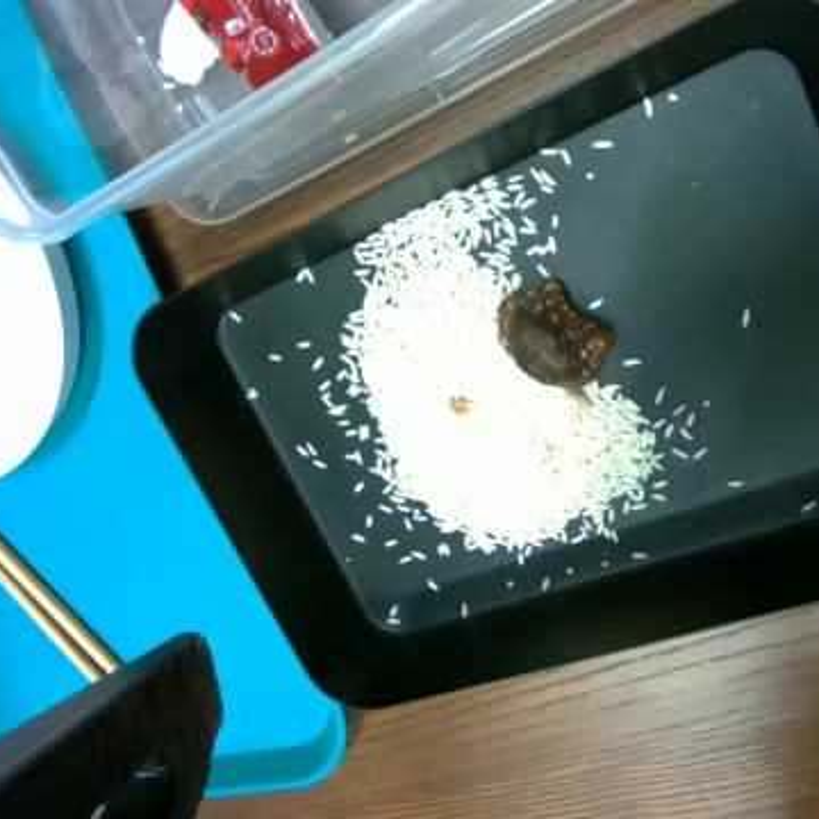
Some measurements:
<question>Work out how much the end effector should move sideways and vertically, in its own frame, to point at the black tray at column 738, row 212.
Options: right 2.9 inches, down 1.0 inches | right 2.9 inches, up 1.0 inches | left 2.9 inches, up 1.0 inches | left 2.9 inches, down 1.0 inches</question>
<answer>right 2.9 inches, up 1.0 inches</answer>
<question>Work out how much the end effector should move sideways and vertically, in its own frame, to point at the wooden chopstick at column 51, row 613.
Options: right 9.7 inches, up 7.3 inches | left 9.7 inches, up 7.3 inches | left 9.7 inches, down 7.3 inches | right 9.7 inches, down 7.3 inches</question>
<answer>left 9.7 inches, down 7.3 inches</answer>
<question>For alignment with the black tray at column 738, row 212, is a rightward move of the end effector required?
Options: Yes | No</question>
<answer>Yes</answer>
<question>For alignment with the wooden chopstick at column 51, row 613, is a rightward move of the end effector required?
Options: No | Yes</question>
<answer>No</answer>
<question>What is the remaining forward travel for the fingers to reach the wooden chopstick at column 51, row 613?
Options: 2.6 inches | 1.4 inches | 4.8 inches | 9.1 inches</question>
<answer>9.1 inches</answer>
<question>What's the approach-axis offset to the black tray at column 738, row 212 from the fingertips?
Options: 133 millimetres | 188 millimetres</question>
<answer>188 millimetres</answer>
